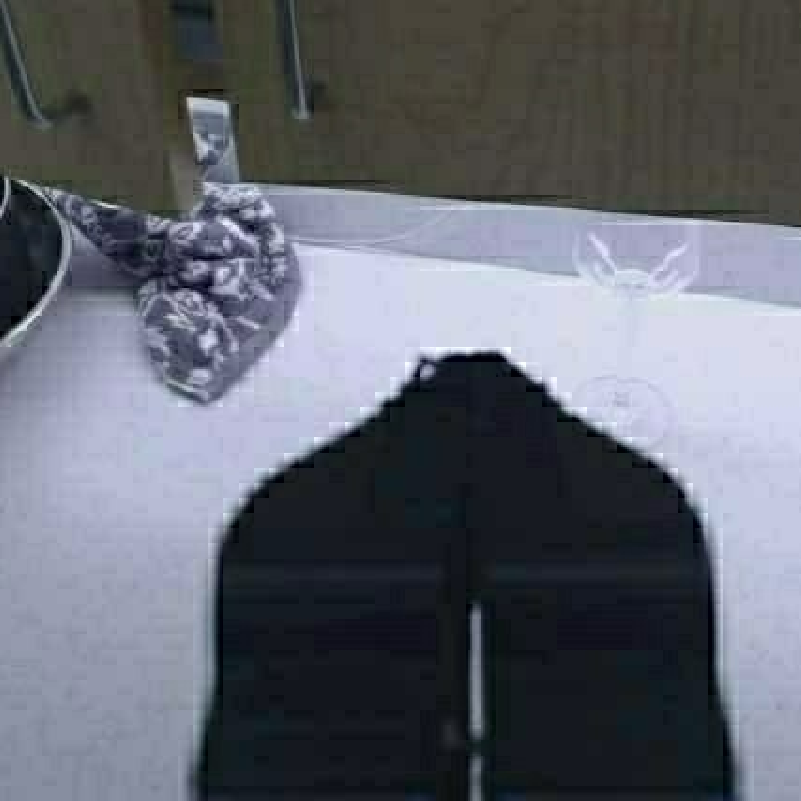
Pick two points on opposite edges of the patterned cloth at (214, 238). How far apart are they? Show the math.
Actual size ≈ 11.2 cm
Endpoints: (140, 286), (268, 204)
Size in pixels = sqrt((268 - 140)^2 + (286 - 204)^2) = 152 px
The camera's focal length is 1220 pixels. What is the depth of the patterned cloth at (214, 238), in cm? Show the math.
Distance = focal length * actual size / size in pixels = 1220 * 11.2 / 152 = 89.9 cm
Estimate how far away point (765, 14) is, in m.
0.373
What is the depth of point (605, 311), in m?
0.882
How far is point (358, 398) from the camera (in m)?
0.806
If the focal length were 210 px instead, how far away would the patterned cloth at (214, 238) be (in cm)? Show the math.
Distance = focal length * actual size / size in pixels = 210 * 11.2 / 152 = 15.5 cm
